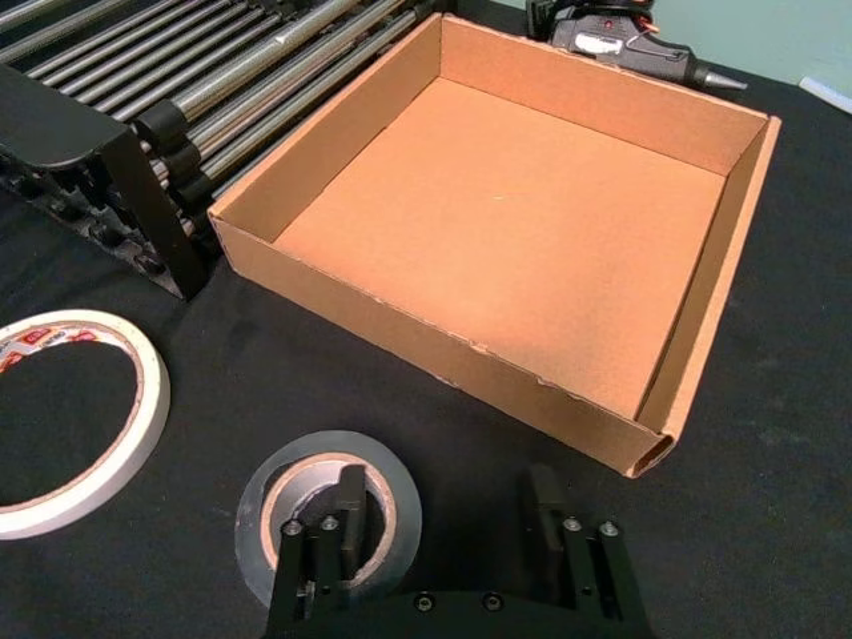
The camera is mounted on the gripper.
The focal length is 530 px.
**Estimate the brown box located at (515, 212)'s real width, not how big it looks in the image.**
Close to 7.9 inches.

